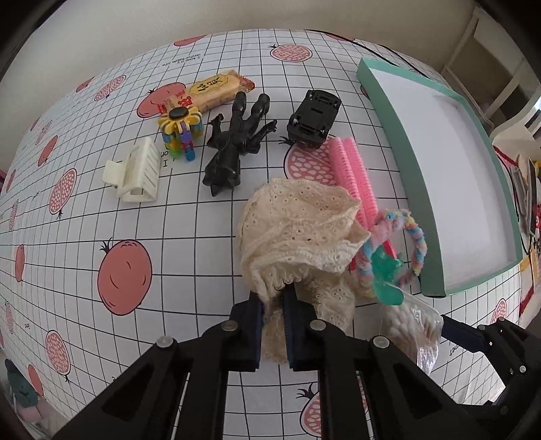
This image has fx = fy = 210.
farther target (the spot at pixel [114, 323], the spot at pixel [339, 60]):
spot at pixel [339, 60]
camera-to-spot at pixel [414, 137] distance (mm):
172
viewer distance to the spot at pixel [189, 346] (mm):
70
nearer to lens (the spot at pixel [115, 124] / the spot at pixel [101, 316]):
spot at pixel [101, 316]
